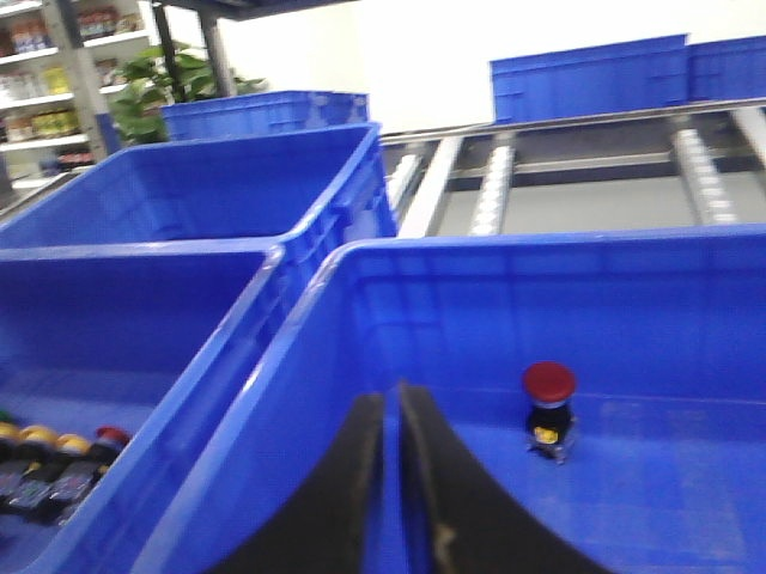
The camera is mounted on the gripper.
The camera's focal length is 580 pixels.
Relative to the camera, the red button near <548, 382> sits at a depth of 17.0 inches.
To center on the red button near <548, 382>, the arm must translate right.
